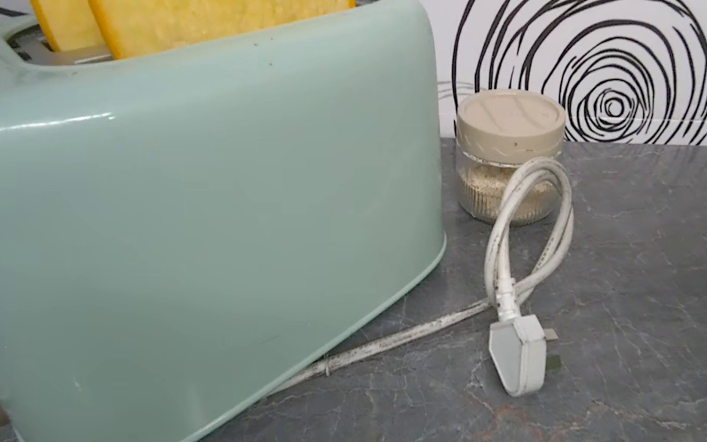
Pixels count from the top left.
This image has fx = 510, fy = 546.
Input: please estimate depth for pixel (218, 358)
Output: It's 25 centimetres away.
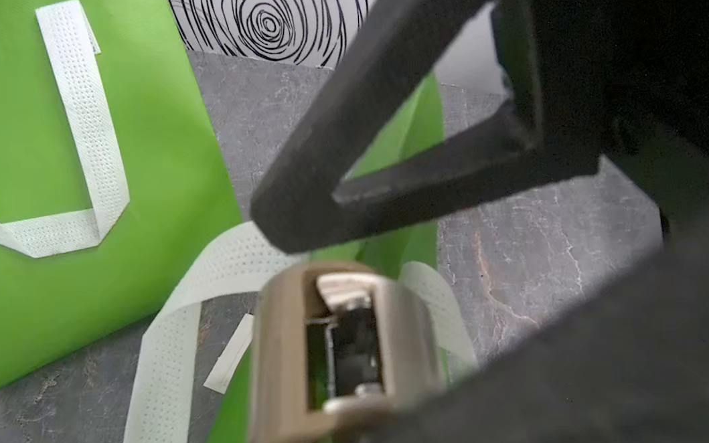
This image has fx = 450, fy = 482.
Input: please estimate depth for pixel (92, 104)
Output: It's 29 centimetres away.
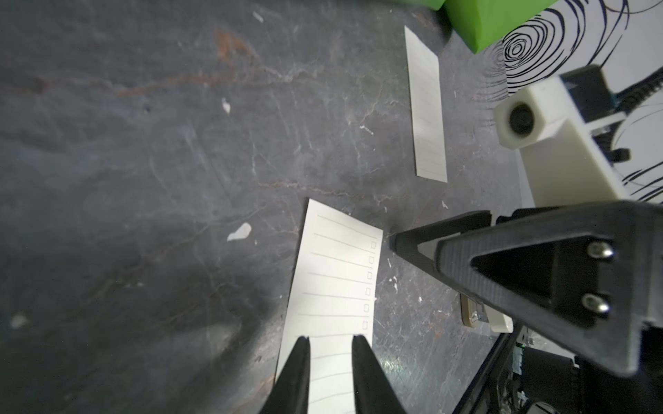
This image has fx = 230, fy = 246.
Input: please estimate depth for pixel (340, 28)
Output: It's 16 centimetres away.
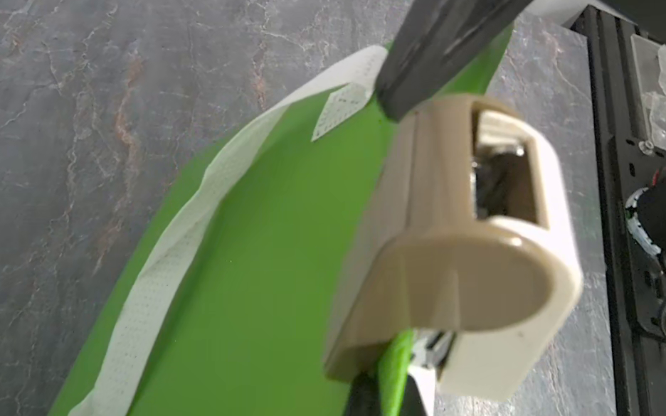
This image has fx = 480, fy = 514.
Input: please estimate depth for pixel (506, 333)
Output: It's 7 centimetres away.
